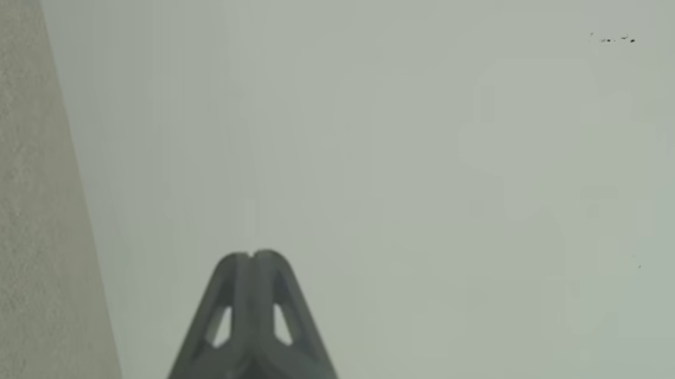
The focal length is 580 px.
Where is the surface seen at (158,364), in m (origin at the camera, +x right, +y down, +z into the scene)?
(-0.260, 0.253, 0.805)

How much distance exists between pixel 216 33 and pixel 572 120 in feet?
1.309

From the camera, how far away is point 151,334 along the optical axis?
789 millimetres

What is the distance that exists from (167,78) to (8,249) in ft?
1.163

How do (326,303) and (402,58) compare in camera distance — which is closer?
(402,58)

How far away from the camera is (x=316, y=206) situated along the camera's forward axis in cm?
70.2

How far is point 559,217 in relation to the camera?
749 millimetres

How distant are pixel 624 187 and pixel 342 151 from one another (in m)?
0.346

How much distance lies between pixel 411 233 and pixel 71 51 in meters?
0.443

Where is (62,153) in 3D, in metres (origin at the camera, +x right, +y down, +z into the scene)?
(-0.177, -0.024, 0.357)

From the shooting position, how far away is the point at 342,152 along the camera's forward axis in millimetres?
666

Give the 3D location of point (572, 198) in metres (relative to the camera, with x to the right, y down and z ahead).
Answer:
(0.280, 0.011, 0.735)

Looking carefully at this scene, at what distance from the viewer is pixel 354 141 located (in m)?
0.662

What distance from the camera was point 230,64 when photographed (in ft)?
1.967

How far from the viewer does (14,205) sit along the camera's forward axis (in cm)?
28.6

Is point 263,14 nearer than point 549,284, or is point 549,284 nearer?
point 263,14

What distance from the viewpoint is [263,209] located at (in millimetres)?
696

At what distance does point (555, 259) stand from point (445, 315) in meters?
0.161

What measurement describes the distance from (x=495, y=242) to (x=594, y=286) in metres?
0.157

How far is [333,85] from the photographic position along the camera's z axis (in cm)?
62.5
